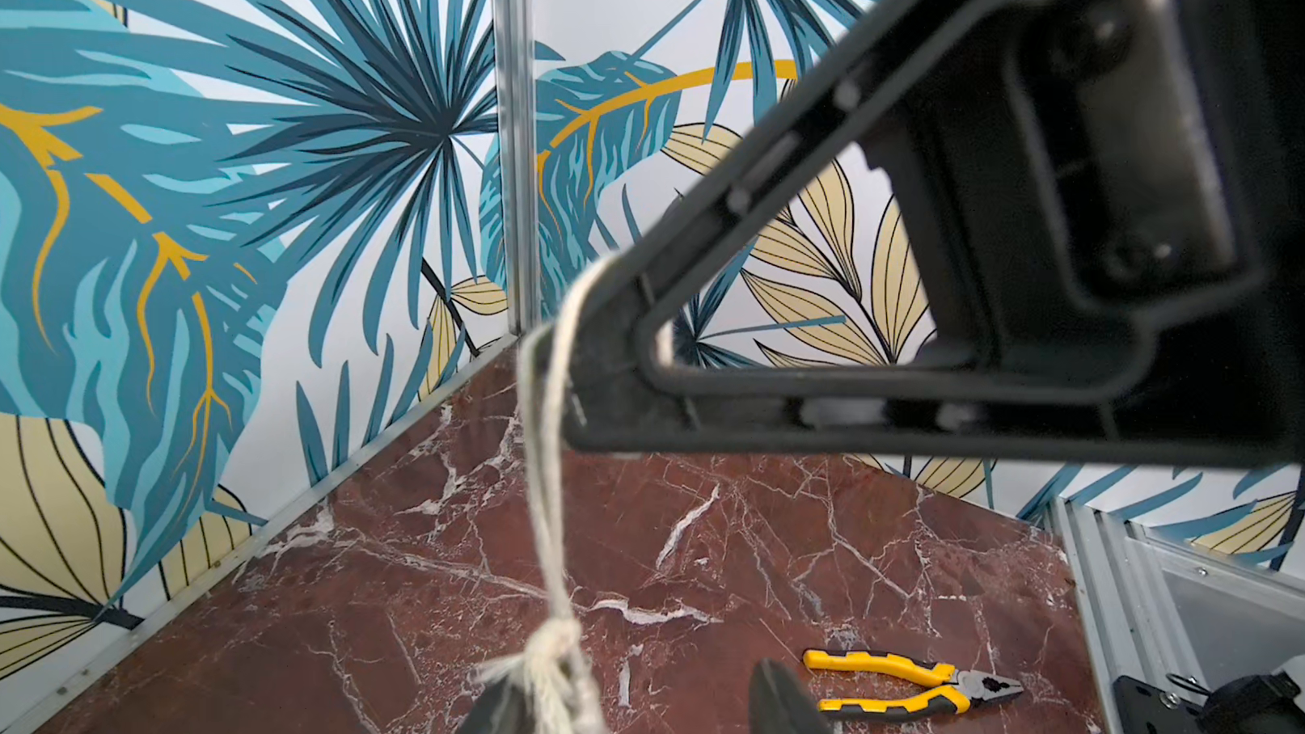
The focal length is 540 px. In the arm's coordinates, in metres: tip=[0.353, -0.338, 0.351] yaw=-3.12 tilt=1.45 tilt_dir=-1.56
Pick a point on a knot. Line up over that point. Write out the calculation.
Knot: pixel (556, 647)
Where the gripper would land: (639, 684)
Offset right in the picture ≈ -0.015 m
Offset up in the picture ≈ 0.006 m
Picture right, in the arm's axes = (cos(yaw), sin(yaw)) = (cos(-3.12), sin(-3.12)) = (-1.000, -0.022)
Picture up, in the arm's axes = (-sin(yaw), cos(yaw)) = (0.022, -1.000)
Move = offset right × picture right + offset up × picture up = -0.015 × (-1.000, -0.022) + 0.006 × (0.022, -1.000) = (0.015, -0.006) m
New position = tip + move = (0.353, -0.338) + (0.015, -0.006) = (0.368, -0.344) m
Length of the move = √(0.015² + (-0.006)²) = 0.016 m
Lined up to begin with (within 0.02 m)? 0.016 < 0.02, so yes
